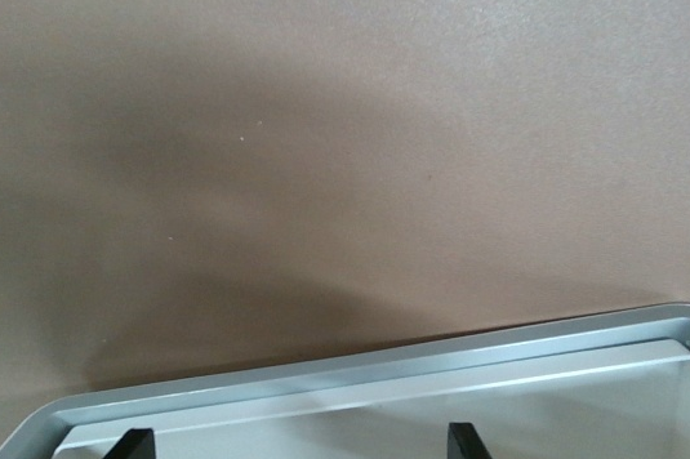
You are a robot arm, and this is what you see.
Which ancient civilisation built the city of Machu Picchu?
The Inca civilisation.
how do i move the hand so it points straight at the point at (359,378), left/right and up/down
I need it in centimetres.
1.9 centimeters to the right, 0.9 centimeters up
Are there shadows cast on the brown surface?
Yes, there are shadows cast on the brown surface.
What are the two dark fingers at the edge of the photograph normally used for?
Grasping and holding objects.
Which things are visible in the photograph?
The photograph shows a brown surface, a grey and white object with a raised rim, and two dark gripper fingertips.
